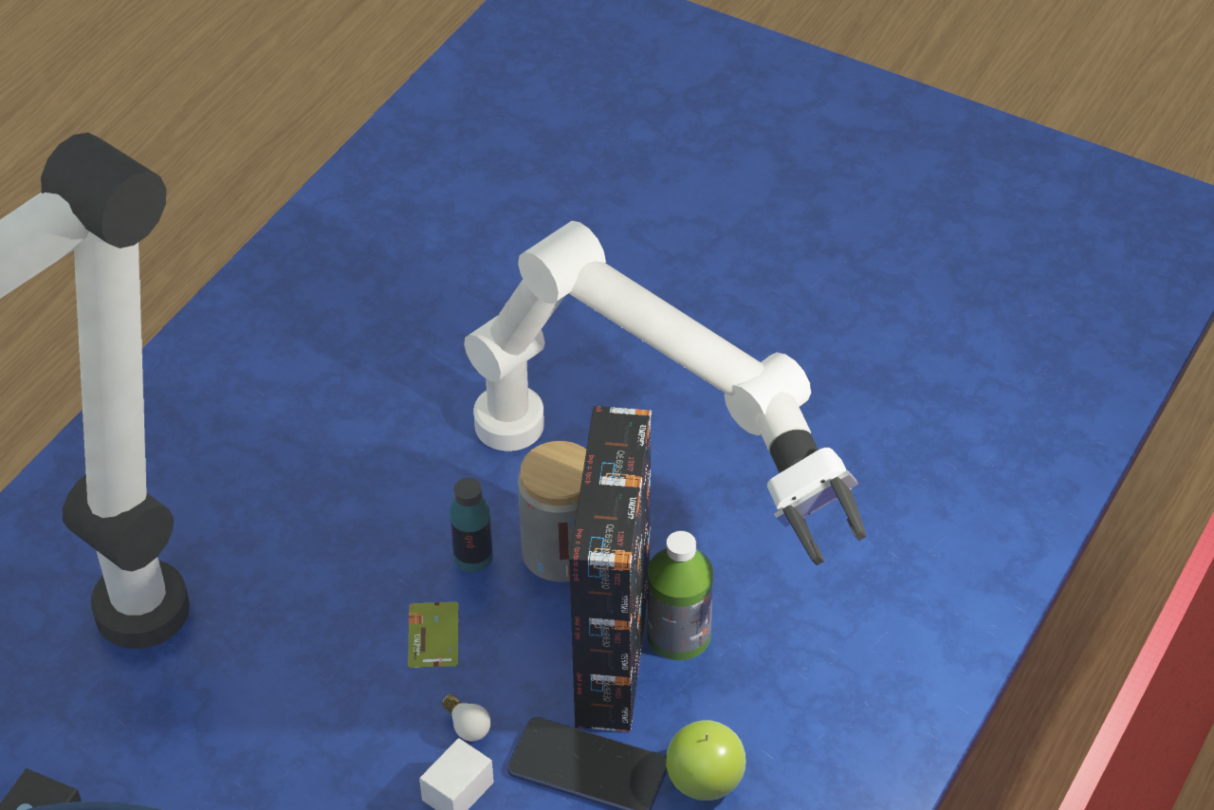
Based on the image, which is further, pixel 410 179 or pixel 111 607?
pixel 410 179

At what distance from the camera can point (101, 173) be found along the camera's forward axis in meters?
2.07

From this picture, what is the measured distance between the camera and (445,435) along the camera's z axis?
104.87 inches

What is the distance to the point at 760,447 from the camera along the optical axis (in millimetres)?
2648

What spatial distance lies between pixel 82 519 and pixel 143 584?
112 millimetres

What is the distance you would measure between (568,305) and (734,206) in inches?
10.87

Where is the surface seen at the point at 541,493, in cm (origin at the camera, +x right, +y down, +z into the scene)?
(-7.0, 9.4, 241.3)

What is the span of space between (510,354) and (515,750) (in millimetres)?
451

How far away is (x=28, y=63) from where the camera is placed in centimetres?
425.3

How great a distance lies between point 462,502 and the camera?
2.45 metres

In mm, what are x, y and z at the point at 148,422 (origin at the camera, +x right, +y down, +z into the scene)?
(-541, 21, 2682)

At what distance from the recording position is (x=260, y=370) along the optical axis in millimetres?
2737

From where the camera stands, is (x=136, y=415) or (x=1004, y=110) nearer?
(x=136, y=415)

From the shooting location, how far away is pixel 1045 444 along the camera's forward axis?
104.20 inches

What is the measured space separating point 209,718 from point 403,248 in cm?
73.0

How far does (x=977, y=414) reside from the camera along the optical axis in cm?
267.9

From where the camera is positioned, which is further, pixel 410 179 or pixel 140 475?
pixel 410 179
